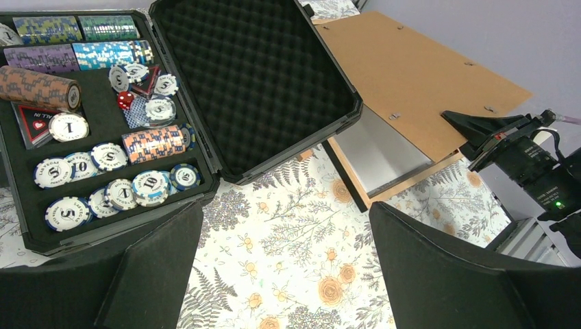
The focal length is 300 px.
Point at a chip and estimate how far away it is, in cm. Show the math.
Position in the image: (53, 173)
Opposite edges: (51, 157), (56, 186)
Size in the image = sqrt((56 - 51)^2 + (186 - 157)^2) = 29 px
Physical size: about 3.5 cm
Distance = focal length * physical size / size in the image = 300 * 3.5 / 29 = 36.2 cm
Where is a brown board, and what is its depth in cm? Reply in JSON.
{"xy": [414, 80], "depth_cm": 52.9}
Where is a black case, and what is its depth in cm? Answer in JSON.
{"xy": [267, 99], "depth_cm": 40.8}
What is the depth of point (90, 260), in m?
0.07
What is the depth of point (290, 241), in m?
0.45
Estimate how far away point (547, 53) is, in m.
0.58
